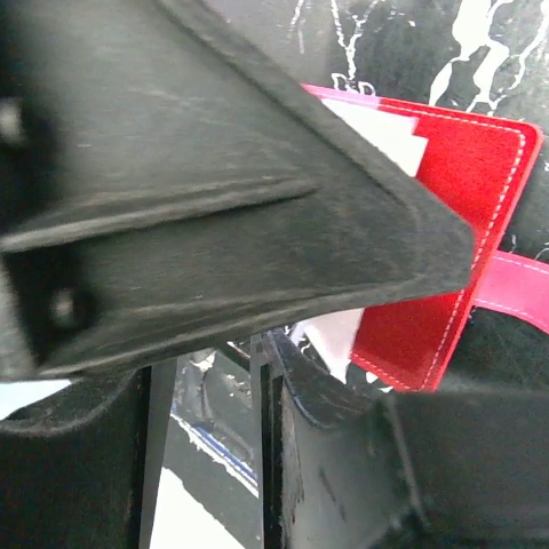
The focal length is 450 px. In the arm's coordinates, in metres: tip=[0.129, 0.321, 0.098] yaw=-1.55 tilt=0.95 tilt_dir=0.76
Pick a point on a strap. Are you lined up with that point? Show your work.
Strap: pixel (525, 288)
Going straight down, the gripper lands at: (336, 285)
Error right in the picture: about 0.075 m
Error up in the picture: about 0.013 m
Picture right, in the arm's axes = (cos(yaw), sin(yaw)) = (cos(-1.55), sin(-1.55)) = (0.021, -1.000)
Picture up, in the arm's axes = (-sin(yaw), cos(yaw)) = (1.000, 0.021)
Move = error right * picture right + error up * picture up = 0.075 * (0.021, -1.000) + 0.013 * (1.000, 0.021) = (0.015, -0.075) m
New position = tip + move = (0.129, 0.321) + (0.015, -0.075) = (0.144, 0.246) m
Length of the move = sqrt(0.015^2 + (-0.075)^2) = 0.076 m
Lined up (within 0.02 m)? 0.076 >= 0.02, so no
